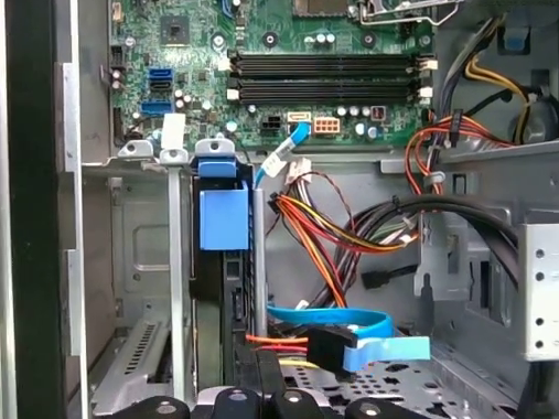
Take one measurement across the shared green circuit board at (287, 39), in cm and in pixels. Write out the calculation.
Actual size ≈ 24.1 cm
Edge pixels: (111, 39), (432, 39)
Size in the image = 432 − 111 = 321 px
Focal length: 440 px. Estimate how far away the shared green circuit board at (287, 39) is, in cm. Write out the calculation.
Distance = focal length × actual size / size in the image = 440 × 24.1 / 321 = 33.0 cm
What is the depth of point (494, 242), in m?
0.242
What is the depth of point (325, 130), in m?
0.320
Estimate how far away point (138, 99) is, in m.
0.324
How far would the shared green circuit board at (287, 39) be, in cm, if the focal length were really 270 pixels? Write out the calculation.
Distance = focal length × actual size / size in the image = 270 × 24.1 / 321 = 20.3 cm
